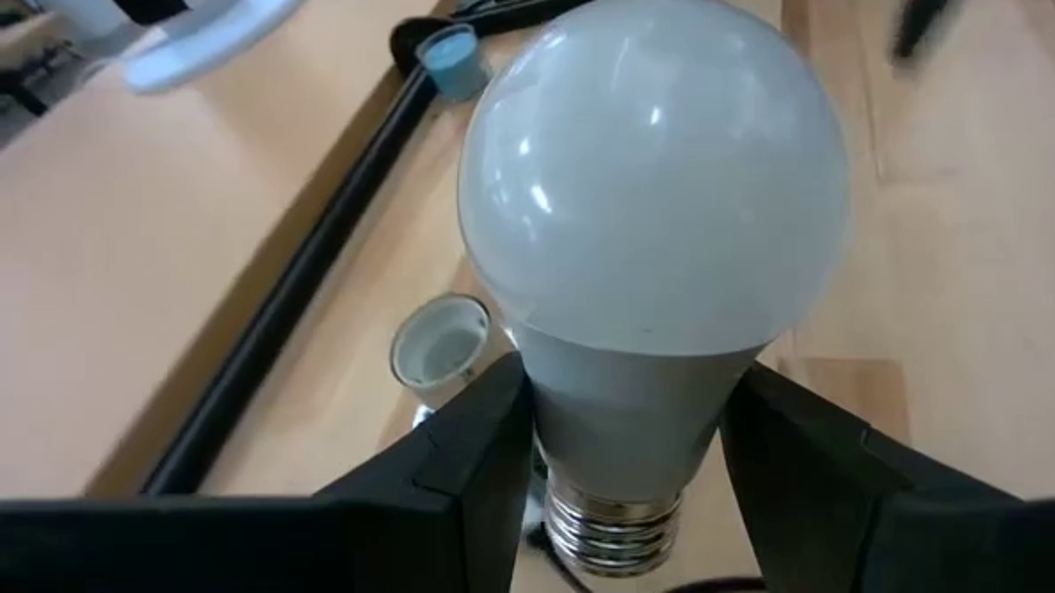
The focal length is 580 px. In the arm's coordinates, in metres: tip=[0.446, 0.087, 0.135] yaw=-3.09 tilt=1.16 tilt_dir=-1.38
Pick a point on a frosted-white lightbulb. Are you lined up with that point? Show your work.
Frosted-white lightbulb: pixel (650, 186)
Going straight down, the gripper lands at: (627, 378)
Gap right in the image ≈ 0.015 m
Gap up in the image ≈ -0.011 m (as if seen from straight overhead; perspective puts the point's pixel above the landing spot)
Image right, in the arm's axes = (cos(yaw), sin(yaw)) = (cos(-3.09), sin(-3.09)) = (-0.999, -0.052)
Image up, in the arm's axes = (-sin(yaw), cos(yaw)) = (0.052, -0.999)
Move = gap right × image right + gap up × image up = 0.015 × (-0.999, -0.052) + (-0.011) × (0.052, -0.999) = (-0.016, 0.010) m
Target = tip + move = (0.446, 0.087) + (-0.016, 0.010) = (0.430, 0.097) m
Distance to move = √((-0.016)² + 0.010²) = 0.019 m
Lined up (within 0.02 m)? 0.019 < 0.02, so yes
